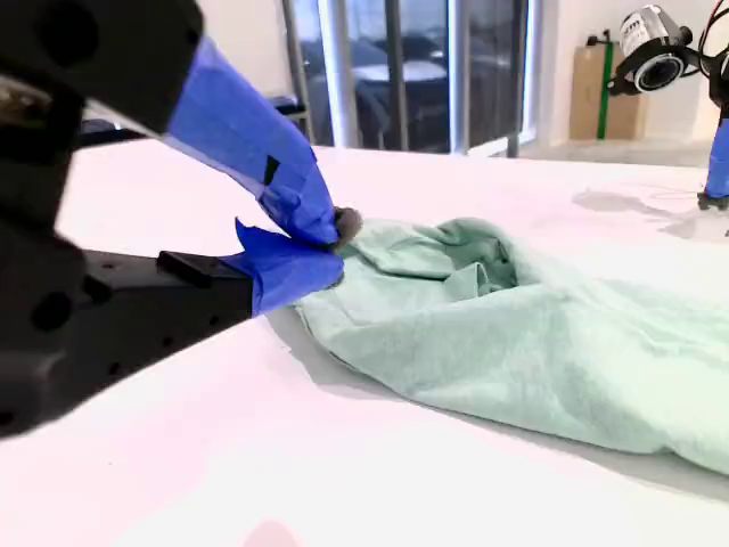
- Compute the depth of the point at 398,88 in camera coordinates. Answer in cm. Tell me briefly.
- The distance between the lens and the point at 398,88 is 229.2 cm.
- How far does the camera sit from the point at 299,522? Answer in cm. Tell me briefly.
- Measured from the camera, the point at 299,522 is 13.6 cm away.
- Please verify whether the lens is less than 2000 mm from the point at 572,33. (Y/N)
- N
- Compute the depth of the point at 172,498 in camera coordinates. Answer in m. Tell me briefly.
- The depth of the point at 172,498 is 0.148 m.
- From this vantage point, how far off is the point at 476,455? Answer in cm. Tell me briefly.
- From the lens, the point at 476,455 is about 15.4 cm away.
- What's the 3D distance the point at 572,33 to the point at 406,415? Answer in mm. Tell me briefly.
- The estimated distance from the point at 406,415 to the point at 572,33 is 3275 mm.
